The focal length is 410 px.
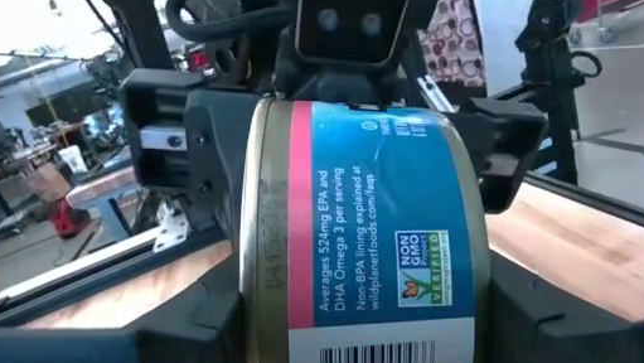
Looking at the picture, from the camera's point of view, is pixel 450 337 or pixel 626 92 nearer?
pixel 450 337

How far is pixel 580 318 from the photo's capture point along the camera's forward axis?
0.201 feet

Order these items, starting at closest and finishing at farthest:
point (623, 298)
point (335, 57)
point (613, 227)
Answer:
1. point (335, 57)
2. point (623, 298)
3. point (613, 227)

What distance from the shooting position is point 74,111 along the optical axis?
4585mm

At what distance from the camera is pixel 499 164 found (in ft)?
0.602

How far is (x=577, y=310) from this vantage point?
0.209 feet

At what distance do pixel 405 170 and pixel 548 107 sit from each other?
70.9cm

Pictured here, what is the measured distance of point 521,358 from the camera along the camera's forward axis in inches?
2.43

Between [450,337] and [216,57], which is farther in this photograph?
[216,57]

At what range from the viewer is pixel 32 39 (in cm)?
428.8

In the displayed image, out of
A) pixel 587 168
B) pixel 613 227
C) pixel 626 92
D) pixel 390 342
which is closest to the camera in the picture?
pixel 390 342

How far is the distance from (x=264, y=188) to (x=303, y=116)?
0.019 meters

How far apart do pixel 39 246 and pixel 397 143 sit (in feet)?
16.134

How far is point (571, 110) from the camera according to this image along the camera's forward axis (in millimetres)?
685

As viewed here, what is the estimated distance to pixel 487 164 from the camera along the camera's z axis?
0.577 ft

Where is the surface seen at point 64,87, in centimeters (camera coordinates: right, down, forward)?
(-287.5, -105.0, 449.5)

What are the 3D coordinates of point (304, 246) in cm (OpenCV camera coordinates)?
(-0.3, 1.1, 7.0)

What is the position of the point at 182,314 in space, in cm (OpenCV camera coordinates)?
(-2.1, 2.0, 6.2)

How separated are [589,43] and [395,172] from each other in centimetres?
480.9

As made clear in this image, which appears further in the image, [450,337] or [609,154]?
[609,154]

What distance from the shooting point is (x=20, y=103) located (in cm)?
441.0

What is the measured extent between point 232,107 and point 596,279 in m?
0.289

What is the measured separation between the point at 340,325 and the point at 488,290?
0.091ft
